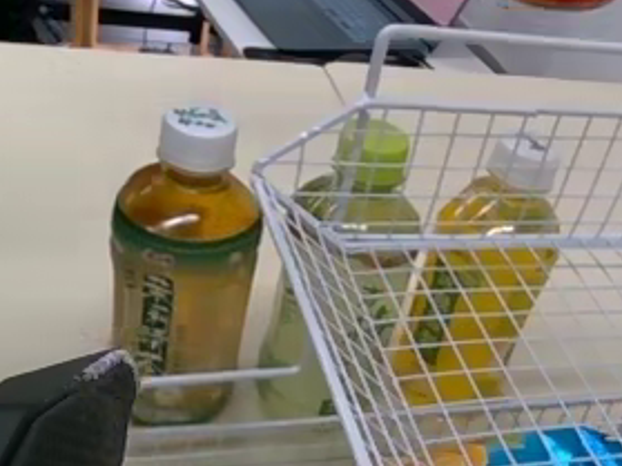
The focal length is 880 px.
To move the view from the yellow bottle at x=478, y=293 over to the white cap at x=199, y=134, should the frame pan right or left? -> Left.
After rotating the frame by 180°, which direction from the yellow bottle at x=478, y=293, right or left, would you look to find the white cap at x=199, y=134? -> Right.
